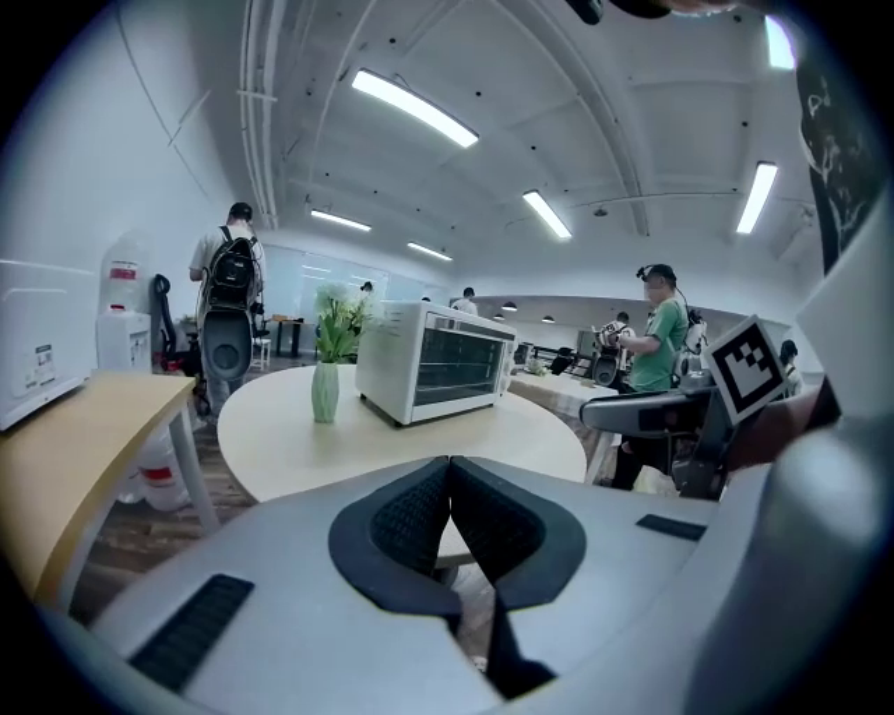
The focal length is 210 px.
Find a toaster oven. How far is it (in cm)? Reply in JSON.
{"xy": [435, 359], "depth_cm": 46.6}
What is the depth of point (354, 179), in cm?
344.0
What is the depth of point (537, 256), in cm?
477.6
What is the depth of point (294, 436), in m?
0.333
